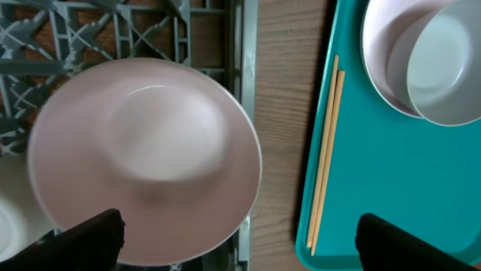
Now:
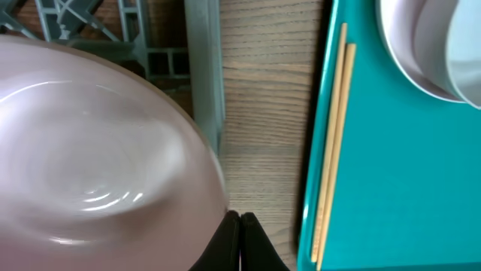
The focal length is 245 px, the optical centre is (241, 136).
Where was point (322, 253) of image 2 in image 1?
[315, 240]
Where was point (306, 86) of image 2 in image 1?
[306, 101]
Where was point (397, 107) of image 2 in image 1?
[375, 120]
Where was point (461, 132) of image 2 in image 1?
[424, 142]
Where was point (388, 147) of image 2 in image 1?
[369, 152]
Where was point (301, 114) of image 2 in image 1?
[302, 123]
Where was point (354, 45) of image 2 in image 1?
[343, 72]
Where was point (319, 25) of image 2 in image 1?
[317, 55]
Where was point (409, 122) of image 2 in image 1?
[385, 132]
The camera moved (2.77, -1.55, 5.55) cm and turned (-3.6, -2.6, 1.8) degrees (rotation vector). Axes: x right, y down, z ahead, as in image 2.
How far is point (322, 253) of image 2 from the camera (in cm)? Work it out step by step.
Same point in image 1: (315, 240)
Lens distortion: small
With the camera's turn undone = (315, 240) rotated by (3.6, 2.6, -1.8) degrees = (328, 221)
Disparity in y = 221 - 253 = -32 px
Pixels from centre = 221 - 136 = 85 px
Depth = (focal length * move down - pixels from centre * move ahead) / disparity = (245 * (-1.55) - 85 * 5.55) / (-32) = (-379.75 - 471.75) / (-32) = -851.5 / (-32) = 26.6 cm
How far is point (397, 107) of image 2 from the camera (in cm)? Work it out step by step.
Same point in image 1: (375, 120)
Lens distortion: small
With the camera's turn undone = (375, 120) rotated by (3.6, 2.6, -1.8) degrees = (390, 99)
Disparity in y = 99 - 107 = -8 px, too small to triangulate
Depth ~ 22.2 cm
